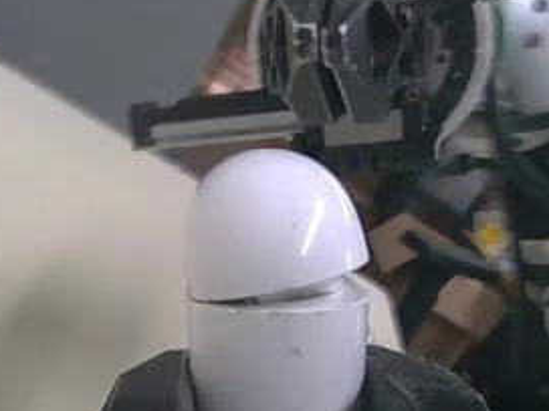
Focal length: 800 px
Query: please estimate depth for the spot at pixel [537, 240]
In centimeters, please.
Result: 36.0
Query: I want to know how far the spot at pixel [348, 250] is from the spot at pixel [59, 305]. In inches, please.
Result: 10.8
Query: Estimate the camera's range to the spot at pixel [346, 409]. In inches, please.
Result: 3.4
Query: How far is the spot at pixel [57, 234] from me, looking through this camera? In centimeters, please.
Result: 39.7
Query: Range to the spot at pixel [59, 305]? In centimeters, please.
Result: 33.7
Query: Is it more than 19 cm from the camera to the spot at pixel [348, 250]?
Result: Nope
